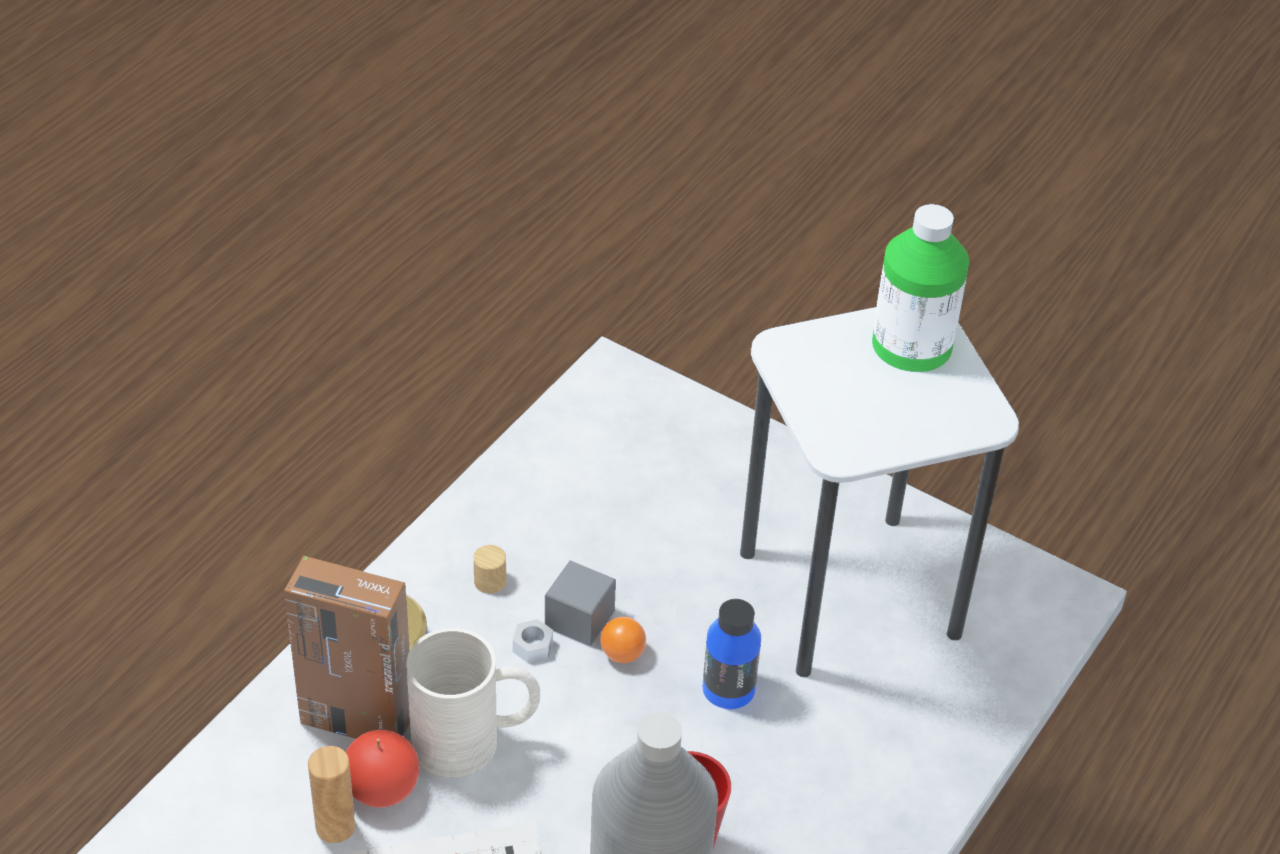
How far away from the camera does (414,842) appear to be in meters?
1.762

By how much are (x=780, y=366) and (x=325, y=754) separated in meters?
0.480

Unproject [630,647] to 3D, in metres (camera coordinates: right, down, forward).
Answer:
(-0.008, 0.189, 1.873)

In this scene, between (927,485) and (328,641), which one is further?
(927,485)

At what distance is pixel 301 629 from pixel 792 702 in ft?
1.408

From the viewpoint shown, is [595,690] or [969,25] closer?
[595,690]

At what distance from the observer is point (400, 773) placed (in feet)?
5.746

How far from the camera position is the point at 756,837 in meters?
1.777

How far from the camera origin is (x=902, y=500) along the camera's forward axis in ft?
6.563

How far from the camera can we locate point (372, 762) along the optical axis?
1.747 metres

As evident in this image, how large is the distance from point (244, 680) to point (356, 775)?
942mm

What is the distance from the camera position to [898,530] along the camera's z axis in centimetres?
201.9

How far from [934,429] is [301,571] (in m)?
0.516

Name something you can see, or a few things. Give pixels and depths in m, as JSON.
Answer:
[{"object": "nut", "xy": [532, 649], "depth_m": 1.884}, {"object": "cylinder", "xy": [489, 569], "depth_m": 1.923}]

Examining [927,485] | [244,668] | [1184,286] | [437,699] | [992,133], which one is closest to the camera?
[437,699]

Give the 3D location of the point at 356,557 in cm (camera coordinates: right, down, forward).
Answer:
(-36.4, 16.8, 280.1)

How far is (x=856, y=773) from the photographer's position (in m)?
1.826

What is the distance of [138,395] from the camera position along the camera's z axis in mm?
2991
